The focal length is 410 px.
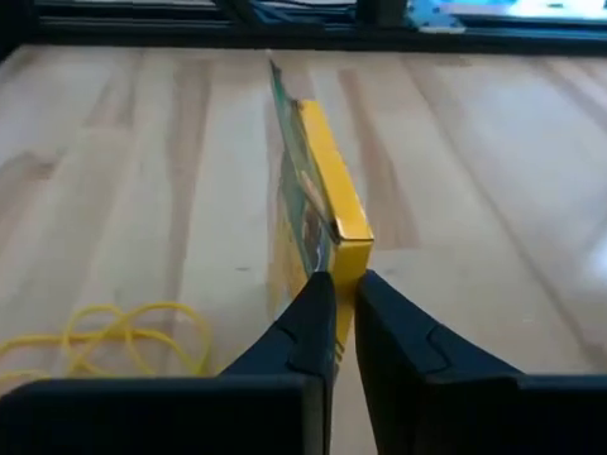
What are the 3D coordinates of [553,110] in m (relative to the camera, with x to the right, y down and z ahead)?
(0.218, -0.102, 0.353)

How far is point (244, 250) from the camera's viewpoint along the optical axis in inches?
8.68

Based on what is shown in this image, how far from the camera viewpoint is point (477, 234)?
237mm

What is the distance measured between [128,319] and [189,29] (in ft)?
1.040

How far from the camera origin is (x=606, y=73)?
0.415m

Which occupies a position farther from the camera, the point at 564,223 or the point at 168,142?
the point at 168,142

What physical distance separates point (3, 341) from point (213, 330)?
87 mm

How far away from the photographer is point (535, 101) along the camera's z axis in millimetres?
363

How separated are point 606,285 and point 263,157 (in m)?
0.214

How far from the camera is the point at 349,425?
0.535 ft

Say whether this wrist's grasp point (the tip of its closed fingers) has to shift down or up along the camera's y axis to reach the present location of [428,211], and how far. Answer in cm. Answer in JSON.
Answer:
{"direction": "up", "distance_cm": 2.8}

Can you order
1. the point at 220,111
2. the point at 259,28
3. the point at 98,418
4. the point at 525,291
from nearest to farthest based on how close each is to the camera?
the point at 98,418, the point at 525,291, the point at 220,111, the point at 259,28

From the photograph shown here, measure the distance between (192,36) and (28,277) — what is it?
11.64 inches

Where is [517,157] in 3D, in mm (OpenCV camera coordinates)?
(157, -51, 298)

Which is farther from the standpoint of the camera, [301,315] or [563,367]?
[563,367]

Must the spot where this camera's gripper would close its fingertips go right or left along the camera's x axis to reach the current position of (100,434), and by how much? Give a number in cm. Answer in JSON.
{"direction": "left", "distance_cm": 3.1}

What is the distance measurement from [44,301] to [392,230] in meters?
0.179

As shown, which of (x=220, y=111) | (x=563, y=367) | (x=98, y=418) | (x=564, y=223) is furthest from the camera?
(x=220, y=111)

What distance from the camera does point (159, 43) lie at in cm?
40.5

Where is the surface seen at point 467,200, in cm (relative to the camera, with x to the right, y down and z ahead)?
(10.4, -1.7, 25.9)

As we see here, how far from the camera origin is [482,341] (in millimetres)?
186

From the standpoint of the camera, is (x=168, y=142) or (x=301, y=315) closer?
(x=301, y=315)

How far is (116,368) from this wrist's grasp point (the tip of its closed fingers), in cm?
11.6

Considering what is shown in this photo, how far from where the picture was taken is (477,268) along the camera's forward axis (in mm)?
219

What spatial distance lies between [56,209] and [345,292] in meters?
0.204

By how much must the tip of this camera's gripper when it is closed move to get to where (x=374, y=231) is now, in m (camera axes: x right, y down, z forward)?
(0.028, -0.016, 0.126)

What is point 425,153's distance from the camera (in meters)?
0.295
